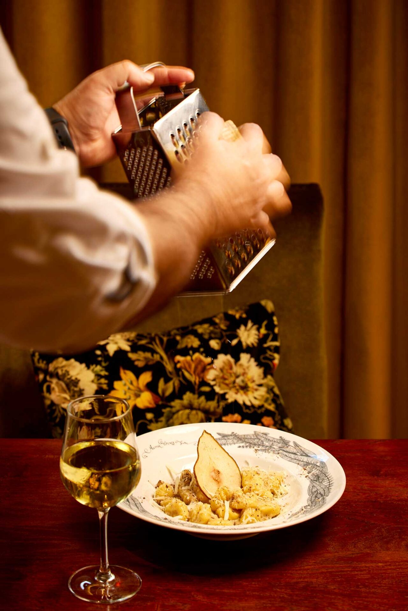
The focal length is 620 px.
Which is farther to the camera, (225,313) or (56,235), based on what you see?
(225,313)

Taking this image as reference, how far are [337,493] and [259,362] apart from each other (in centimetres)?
69

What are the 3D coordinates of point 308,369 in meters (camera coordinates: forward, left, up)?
(1.78, -0.30, -0.18)

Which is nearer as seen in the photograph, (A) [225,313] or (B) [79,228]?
(B) [79,228]

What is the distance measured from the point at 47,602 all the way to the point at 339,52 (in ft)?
6.36

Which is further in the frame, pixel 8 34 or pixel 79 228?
pixel 8 34

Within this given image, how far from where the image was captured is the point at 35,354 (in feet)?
4.82

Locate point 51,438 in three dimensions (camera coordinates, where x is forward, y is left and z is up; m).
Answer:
(1.25, 0.31, -0.27)

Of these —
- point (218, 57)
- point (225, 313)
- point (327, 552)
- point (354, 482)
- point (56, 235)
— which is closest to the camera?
point (56, 235)

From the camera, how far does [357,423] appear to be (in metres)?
2.21

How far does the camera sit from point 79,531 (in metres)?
0.89

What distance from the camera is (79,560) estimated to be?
824mm

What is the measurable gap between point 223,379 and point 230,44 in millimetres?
1107

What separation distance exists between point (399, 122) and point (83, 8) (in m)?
1.13

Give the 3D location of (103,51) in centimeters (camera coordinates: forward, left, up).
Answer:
(198, 32, 81)

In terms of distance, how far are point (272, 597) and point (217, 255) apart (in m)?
0.48

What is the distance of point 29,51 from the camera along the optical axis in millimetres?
1954

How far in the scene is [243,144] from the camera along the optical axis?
894 mm

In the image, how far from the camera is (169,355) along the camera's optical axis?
1546mm

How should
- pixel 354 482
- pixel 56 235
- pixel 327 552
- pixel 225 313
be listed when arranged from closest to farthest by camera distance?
pixel 56 235 < pixel 327 552 < pixel 354 482 < pixel 225 313

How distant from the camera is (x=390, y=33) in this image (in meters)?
2.04

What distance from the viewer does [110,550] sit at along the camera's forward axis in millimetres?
854

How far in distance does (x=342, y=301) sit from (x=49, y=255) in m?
1.79
